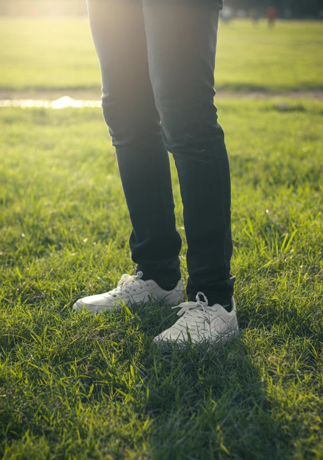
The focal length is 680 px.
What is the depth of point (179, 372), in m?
1.433
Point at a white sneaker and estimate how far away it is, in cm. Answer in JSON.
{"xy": [129, 294], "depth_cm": 168.6}
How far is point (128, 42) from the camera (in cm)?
154.2
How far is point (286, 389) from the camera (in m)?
1.394
